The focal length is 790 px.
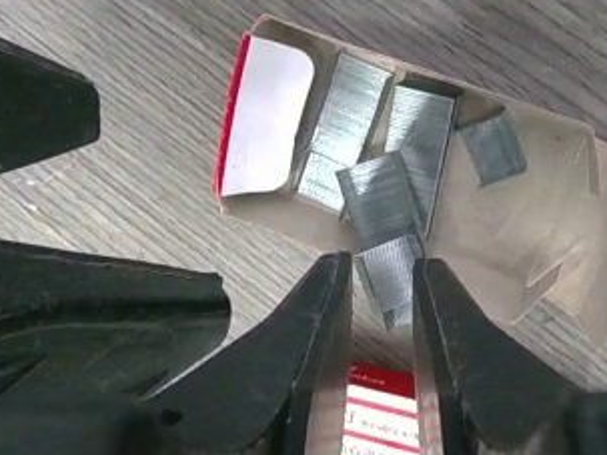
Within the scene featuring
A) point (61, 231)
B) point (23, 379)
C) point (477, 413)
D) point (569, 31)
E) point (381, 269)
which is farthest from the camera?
point (61, 231)

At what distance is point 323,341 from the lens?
0.102 meters

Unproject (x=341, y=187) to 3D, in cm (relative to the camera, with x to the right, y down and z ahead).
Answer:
(0.8, -0.9, 16.8)

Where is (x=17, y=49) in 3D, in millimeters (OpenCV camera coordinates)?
(-47, -30, 133)

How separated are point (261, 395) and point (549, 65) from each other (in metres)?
0.097

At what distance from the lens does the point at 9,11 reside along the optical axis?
18.7 centimetres

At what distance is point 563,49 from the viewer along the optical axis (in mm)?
146

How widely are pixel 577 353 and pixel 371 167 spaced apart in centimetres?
6.1

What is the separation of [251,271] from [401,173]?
0.048 meters

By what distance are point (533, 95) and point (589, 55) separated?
0.53 inches

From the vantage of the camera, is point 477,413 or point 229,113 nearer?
point 477,413

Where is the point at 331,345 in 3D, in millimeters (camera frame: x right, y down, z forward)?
(4, 16, 108)

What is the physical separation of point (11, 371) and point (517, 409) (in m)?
0.057

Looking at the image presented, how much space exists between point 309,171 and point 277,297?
0.034 metres

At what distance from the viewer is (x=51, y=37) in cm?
18.6

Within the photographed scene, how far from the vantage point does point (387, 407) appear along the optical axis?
0.564ft

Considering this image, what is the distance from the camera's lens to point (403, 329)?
0.180 metres

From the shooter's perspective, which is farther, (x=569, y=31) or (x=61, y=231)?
(x=61, y=231)

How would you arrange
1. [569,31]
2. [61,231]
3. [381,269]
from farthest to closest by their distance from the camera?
[61,231] → [381,269] → [569,31]

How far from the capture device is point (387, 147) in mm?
161

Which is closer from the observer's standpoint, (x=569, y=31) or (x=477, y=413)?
(x=477, y=413)

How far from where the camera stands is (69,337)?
0.097m

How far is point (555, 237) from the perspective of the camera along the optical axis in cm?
15.8
